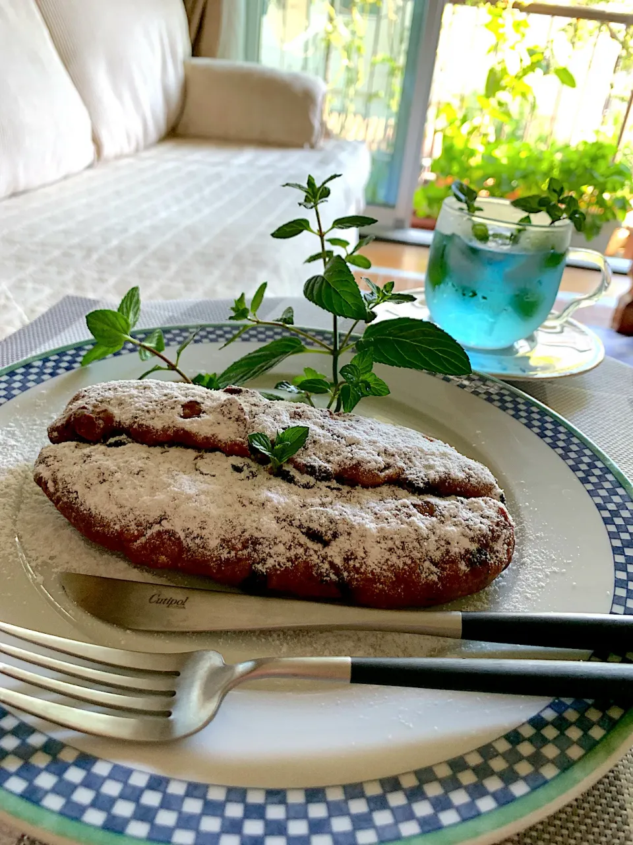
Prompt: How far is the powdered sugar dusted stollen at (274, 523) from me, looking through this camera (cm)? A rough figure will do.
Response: 34cm.

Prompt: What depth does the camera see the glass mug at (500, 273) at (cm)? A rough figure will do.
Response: Looks like 50cm.

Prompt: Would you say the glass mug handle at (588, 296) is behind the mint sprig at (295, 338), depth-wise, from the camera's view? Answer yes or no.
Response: Yes.

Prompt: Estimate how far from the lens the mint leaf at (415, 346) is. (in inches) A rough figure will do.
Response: Estimated at 15in.

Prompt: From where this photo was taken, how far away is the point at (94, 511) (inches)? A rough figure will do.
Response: Roughly 14in.

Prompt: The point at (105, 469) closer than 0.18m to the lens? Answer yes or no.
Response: No.

